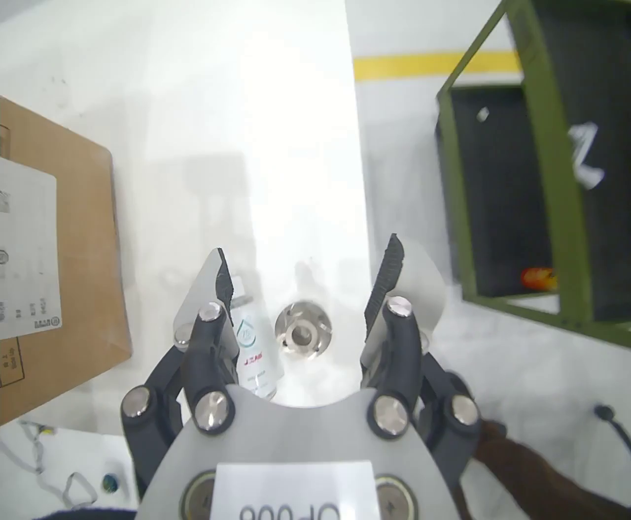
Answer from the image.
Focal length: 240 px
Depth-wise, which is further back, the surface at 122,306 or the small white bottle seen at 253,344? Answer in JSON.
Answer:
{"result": "surface at 122,306"}
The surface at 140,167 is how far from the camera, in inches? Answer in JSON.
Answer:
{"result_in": 10.2}
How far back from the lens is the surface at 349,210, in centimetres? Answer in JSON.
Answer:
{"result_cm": 23.4}
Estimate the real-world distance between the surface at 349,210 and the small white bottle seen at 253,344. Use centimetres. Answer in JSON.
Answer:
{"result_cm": 15.6}
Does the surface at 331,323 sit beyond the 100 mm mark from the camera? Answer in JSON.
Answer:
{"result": true}
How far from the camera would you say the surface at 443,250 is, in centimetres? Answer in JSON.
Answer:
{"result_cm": 80.2}
